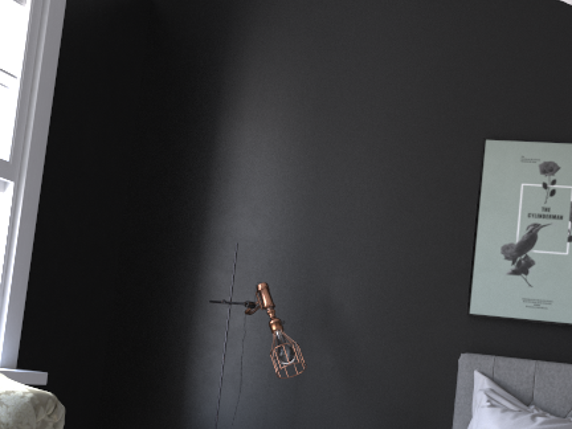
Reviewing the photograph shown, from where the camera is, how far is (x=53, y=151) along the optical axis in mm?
6832

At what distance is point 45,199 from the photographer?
6.78 m

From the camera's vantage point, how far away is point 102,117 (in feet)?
24.3

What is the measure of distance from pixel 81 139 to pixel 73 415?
173 centimetres

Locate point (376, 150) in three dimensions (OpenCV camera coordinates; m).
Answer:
(0.56, -0.40, 7.37)

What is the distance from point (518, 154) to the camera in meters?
7.07

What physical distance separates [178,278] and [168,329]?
33 centimetres

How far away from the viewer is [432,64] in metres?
7.36

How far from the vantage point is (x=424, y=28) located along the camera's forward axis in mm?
7403

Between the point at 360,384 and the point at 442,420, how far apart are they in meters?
0.54

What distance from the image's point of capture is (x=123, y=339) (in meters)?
7.66

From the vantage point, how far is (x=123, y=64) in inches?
301

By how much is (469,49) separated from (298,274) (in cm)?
174

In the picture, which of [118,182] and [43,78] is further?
[118,182]

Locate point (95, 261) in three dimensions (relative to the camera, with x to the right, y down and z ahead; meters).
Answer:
(-1.22, 0.30, 7.46)

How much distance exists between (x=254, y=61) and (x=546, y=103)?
74.0 inches

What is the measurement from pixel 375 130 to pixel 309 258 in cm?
90

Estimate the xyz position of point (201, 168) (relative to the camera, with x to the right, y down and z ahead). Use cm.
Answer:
(-55, -30, 769)

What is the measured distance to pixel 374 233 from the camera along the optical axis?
7295mm

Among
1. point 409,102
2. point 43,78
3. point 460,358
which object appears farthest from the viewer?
point 409,102

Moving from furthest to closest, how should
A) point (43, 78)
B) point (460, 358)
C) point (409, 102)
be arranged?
point (409, 102), point (460, 358), point (43, 78)

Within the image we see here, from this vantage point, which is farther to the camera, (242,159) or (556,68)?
(242,159)

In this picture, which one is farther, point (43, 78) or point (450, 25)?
point (450, 25)
